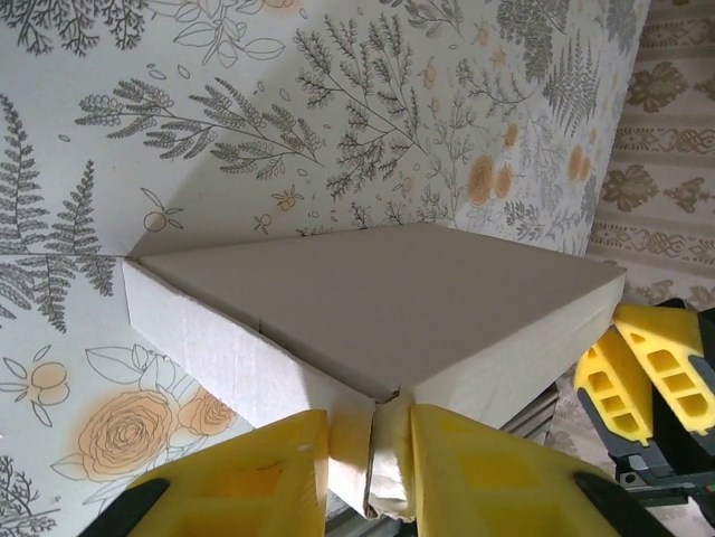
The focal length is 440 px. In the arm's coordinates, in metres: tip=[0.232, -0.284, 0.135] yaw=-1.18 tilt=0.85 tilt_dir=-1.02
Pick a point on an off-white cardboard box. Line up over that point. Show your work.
Off-white cardboard box: at (460, 321)
Going straight down, the gripper lands at: (368, 427)
Gap right in the image ≈ 0.048 m
Gap up in the image ≈ 0.005 m
Image right, in the arm's axes = (cos(yaw), sin(yaw)) = (cos(-1.18), sin(-1.18)) = (0.381, -0.925)
Image up, in the arm's axes = (-sin(yaw), cos(yaw)) = (0.925, 0.381)
Move = gap right * image right + gap up * image up = 0.048 * (0.381, -0.925) + 0.005 * (0.925, 0.381) = (0.023, -0.042) m
New position = tip + move = (0.232, -0.284) + (0.023, -0.042) = (0.255, -0.326) m
Distance to move = sqrt(0.023^2 + (-0.042)^2) = 0.048 m
Lined up already (within 0.02 m)? 0.048 >= 0.02, so no
